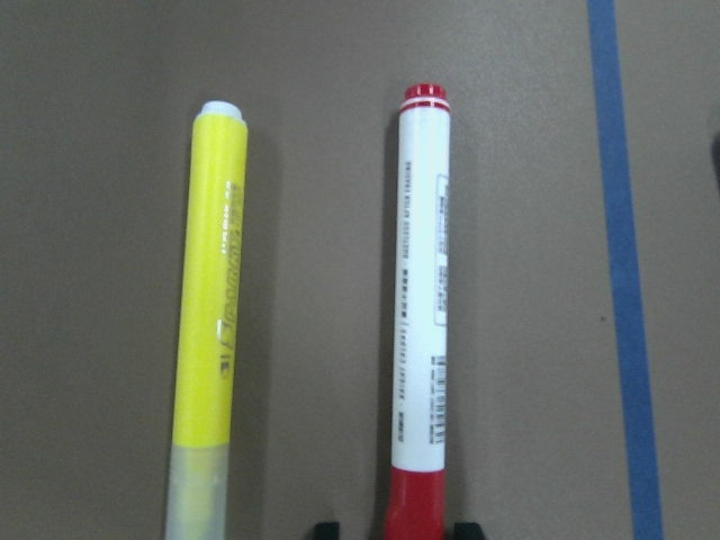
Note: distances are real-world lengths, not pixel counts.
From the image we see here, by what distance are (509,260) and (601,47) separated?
84 millimetres

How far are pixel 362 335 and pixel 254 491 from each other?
0.056m

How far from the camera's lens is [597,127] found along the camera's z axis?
178mm

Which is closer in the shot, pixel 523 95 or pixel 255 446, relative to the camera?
pixel 255 446

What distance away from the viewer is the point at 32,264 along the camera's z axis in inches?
6.13

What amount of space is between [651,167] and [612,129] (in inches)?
0.73

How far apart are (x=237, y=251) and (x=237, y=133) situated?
3.5 centimetres

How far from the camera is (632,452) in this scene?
6.48 inches

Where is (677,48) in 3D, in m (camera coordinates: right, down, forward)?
(0.113, -0.080, 0.185)

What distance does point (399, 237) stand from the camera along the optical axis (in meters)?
0.154

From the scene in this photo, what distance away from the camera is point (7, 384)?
151mm

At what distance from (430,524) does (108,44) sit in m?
0.175

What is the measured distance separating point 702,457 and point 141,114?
8.27 inches

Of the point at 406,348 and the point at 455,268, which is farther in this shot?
the point at 455,268

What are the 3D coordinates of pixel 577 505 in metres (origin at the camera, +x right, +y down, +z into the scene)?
(0.067, 0.072, 0.161)

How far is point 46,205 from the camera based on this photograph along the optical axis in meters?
0.158

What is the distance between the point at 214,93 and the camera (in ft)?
0.550

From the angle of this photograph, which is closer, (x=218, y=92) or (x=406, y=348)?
(x=406, y=348)

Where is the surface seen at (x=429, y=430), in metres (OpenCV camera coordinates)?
(0.019, 0.044, 0.144)

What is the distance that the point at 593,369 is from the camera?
0.549ft

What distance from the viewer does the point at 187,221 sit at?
0.162 meters
